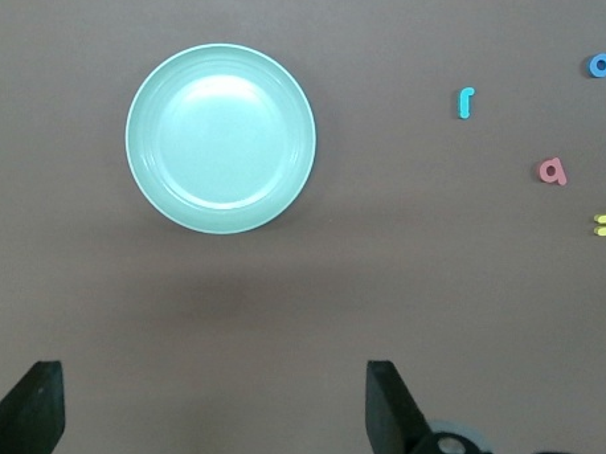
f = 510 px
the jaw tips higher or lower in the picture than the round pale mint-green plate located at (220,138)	lower
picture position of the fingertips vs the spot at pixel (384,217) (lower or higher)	lower
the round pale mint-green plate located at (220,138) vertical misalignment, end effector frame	7 cm up
